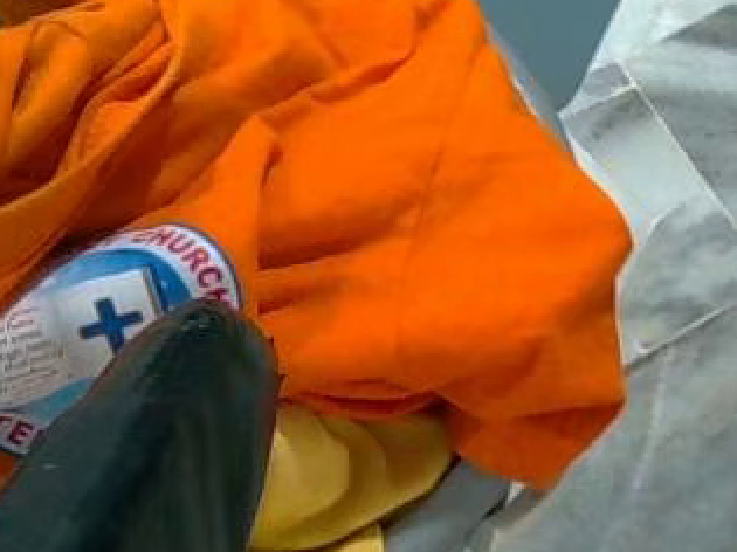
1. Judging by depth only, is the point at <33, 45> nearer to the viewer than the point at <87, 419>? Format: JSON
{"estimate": false}
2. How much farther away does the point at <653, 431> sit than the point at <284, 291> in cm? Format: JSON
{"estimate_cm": 65.0}
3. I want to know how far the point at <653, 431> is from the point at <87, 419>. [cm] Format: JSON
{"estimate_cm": 91.0}
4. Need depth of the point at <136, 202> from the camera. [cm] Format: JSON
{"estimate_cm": 26.9}
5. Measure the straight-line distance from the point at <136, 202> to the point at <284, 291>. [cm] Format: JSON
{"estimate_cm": 4.6}
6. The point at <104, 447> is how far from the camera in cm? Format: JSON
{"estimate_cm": 7.2}
